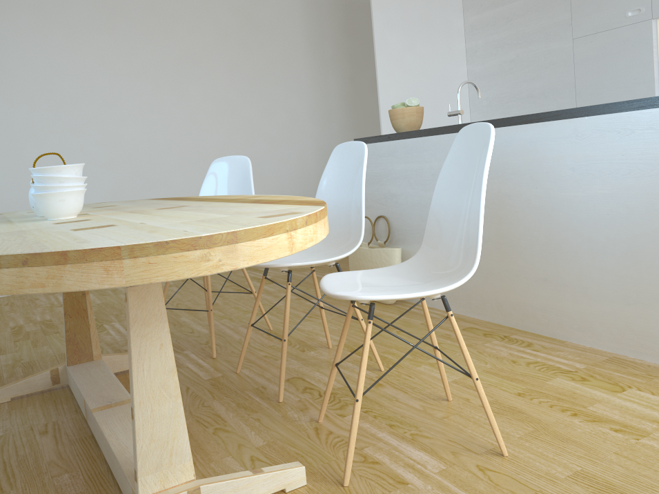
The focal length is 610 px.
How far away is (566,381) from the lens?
213 cm

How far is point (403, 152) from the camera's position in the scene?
3305 millimetres

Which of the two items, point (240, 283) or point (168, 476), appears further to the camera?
point (240, 283)

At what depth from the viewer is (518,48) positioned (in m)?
4.74

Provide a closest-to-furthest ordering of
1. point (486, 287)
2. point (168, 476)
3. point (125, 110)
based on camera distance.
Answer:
point (168, 476)
point (486, 287)
point (125, 110)

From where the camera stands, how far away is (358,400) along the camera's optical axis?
5.30ft

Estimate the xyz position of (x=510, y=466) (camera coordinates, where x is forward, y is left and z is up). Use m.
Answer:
(1.61, -0.47, -0.57)

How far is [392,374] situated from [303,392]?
0.35 meters

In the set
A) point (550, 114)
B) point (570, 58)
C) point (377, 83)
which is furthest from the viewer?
point (377, 83)

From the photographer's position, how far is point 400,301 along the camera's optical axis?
348 centimetres

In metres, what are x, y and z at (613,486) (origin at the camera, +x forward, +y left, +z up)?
(1.48, -0.68, -0.57)

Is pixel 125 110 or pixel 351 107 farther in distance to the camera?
pixel 351 107

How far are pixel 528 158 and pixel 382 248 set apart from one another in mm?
1062

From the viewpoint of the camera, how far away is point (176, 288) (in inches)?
178

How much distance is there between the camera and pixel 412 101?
342 cm

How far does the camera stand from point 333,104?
6.17 metres

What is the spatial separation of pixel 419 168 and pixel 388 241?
538 millimetres

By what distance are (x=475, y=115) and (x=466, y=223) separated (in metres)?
3.79

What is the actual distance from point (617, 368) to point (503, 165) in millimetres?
972

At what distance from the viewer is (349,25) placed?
20.3ft

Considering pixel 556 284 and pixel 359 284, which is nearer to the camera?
pixel 359 284

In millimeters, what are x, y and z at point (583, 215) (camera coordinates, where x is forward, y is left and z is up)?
(2377, -995, 123)

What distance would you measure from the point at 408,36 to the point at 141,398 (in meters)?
4.20
